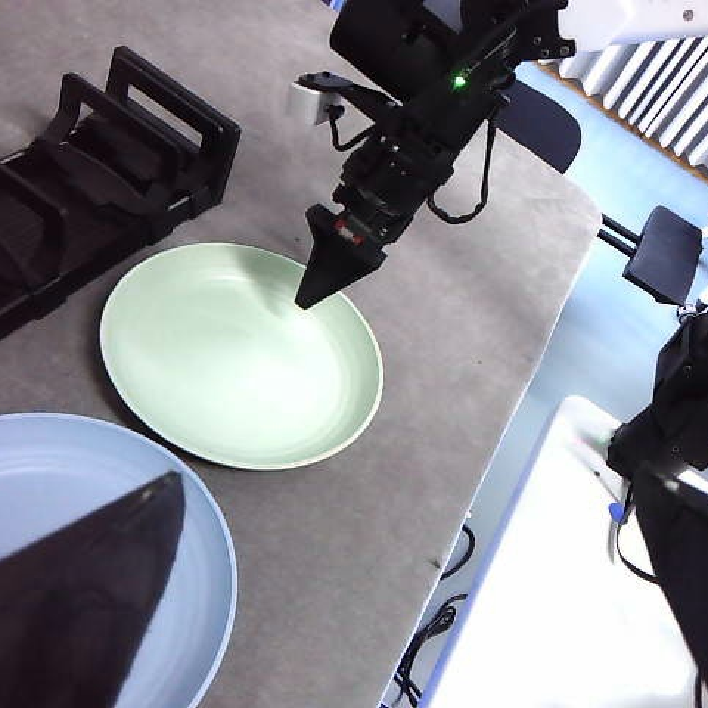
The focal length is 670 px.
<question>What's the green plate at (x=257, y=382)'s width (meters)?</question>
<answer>0.199 m</answer>
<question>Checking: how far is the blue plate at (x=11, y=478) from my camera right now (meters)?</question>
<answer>0.374 m</answer>
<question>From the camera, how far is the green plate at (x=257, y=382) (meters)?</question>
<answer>0.488 m</answer>
